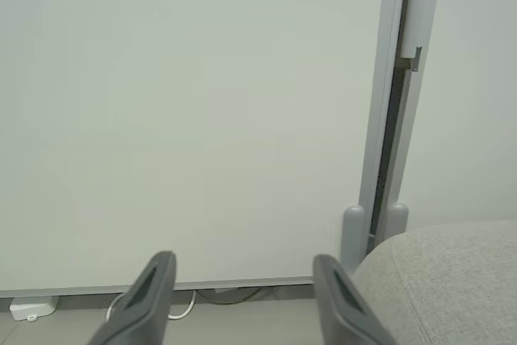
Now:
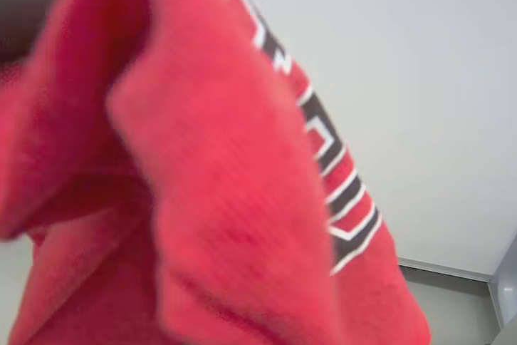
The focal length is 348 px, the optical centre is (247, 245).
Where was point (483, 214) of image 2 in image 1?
[309, 220]
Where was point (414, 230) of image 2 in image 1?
[257, 249]
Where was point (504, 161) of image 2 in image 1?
[308, 169]
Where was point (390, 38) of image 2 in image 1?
[175, 74]
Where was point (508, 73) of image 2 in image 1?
[283, 92]
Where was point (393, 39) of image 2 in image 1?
[177, 75]
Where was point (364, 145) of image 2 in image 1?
[184, 176]
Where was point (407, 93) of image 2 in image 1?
[207, 122]
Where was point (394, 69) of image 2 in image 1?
[187, 102]
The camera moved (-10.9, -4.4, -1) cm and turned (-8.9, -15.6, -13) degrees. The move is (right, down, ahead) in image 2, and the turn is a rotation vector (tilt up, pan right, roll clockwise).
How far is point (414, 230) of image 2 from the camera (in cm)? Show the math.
Same point in image 1: (257, 249)
Lens distortion: small
Corrected for the turn = (257, 249) rotated by (8.9, 15.6, 13) degrees = (360, 207)
Shift in x = 360 − 414 = -54 px
Pixels from centre = 360 − 247 = 113 px
Depth = (focal length × move right − pixels from centre × move ahead) / shift = (348 × (-10.9) − 113 × (-1)) / (-54) = (-3793.2 − (-113)) / (-54) = -3680.2 / (-54) = 68.2 cm
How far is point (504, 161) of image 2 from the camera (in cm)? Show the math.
Same point in image 1: (308, 169)
Lens distortion: too large to triangulate
Depth by eye ≈ 54.3 cm
